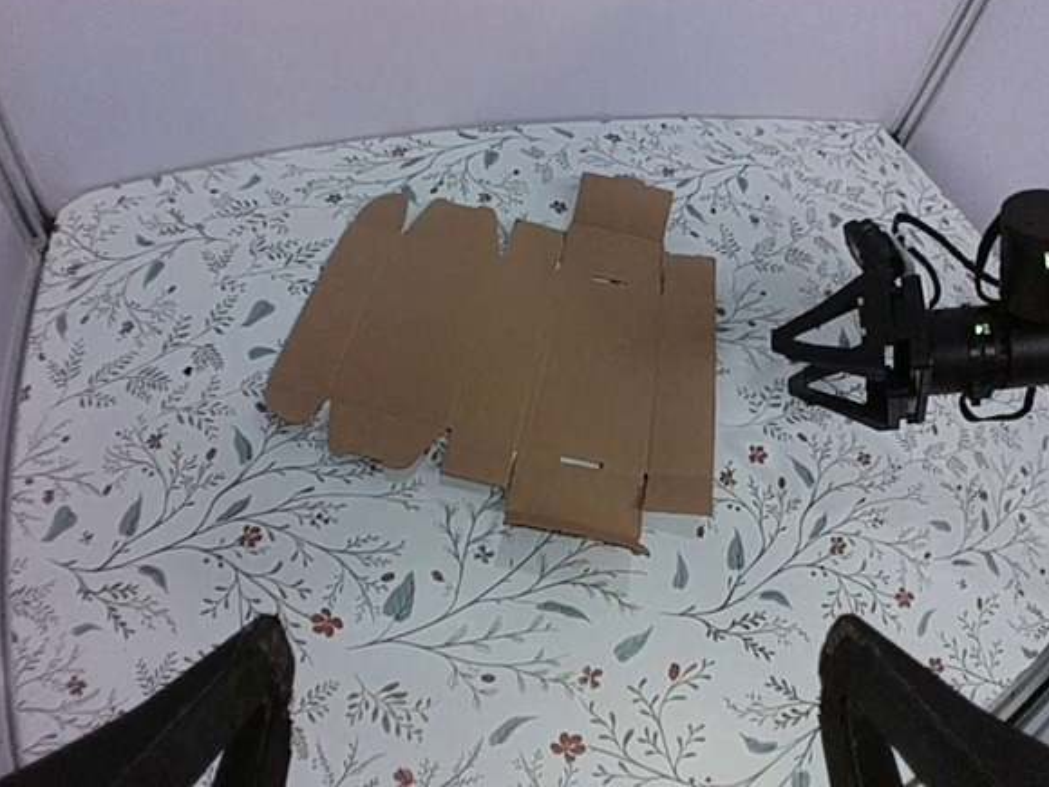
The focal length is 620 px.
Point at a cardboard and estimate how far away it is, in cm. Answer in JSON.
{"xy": [557, 351], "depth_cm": 47.7}
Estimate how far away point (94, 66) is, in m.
0.41
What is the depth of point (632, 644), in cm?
35.6
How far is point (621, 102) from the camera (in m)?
0.68
